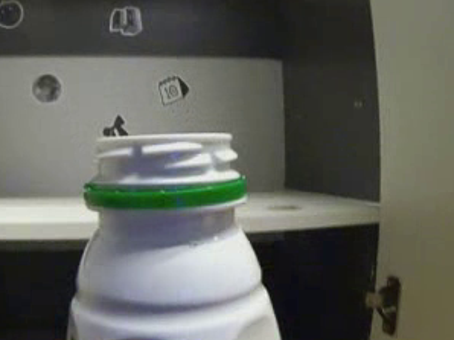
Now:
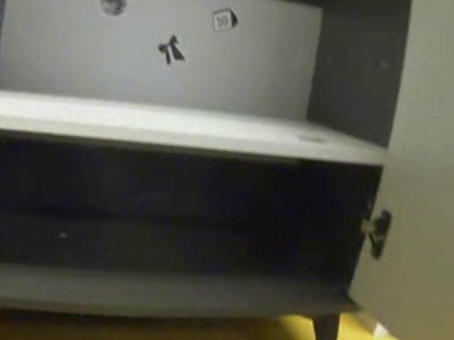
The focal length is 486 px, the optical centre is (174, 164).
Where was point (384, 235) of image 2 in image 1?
[395, 305]
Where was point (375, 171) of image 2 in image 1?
[371, 231]
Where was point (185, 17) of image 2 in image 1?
[128, 93]
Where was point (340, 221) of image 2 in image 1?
[338, 303]
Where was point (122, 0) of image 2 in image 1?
[56, 83]
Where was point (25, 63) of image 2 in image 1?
out of view
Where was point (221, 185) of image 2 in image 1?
hidden
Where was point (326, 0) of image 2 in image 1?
[284, 51]
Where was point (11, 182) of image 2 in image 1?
out of view
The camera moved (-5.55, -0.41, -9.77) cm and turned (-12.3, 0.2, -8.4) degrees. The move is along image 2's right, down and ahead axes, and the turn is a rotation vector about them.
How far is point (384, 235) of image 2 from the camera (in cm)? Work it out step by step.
Match in image 1: (395, 305)
Lens distortion: too large to triangulate
Estimated depth ≈ 50.5 cm
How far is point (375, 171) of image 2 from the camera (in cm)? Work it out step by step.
Match in image 1: (371, 231)
Lens distortion: too large to triangulate
Estimated depth ≈ 53.9 cm
